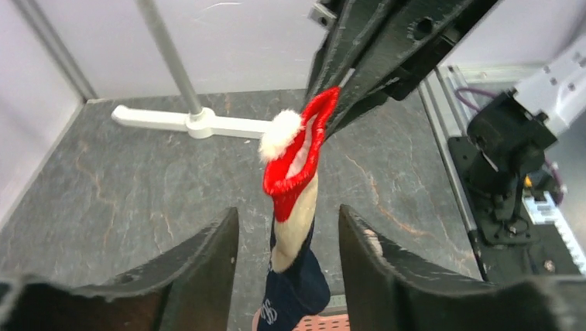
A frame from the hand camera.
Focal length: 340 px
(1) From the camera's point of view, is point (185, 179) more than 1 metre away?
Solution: No
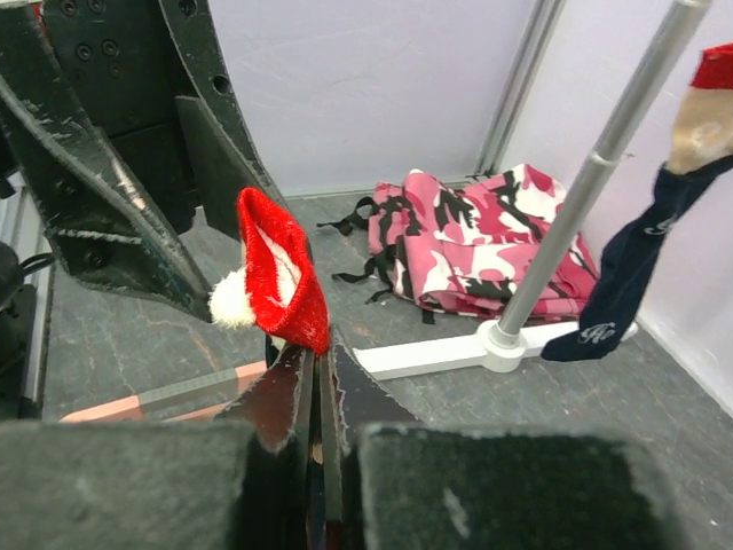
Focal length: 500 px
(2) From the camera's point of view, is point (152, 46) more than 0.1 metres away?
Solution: Yes
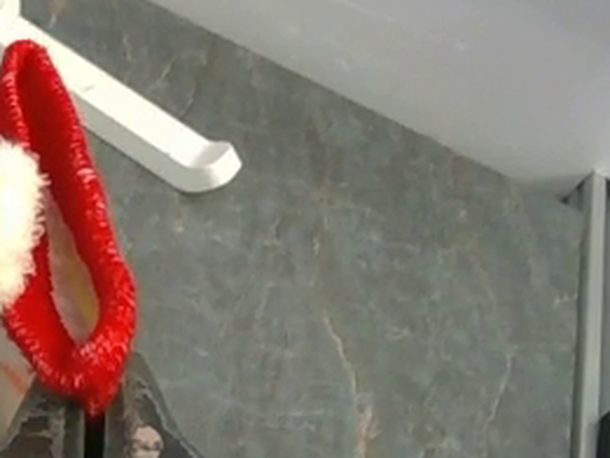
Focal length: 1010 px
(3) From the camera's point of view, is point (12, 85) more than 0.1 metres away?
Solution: Yes
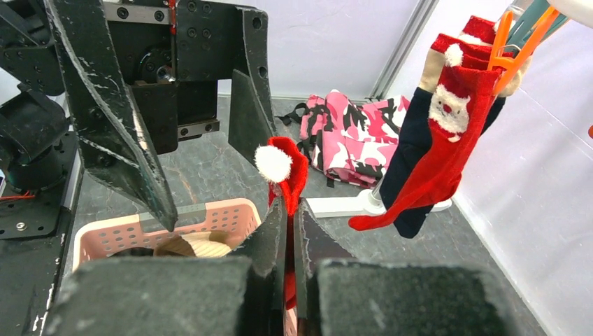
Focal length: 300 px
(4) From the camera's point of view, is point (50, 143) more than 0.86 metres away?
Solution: No
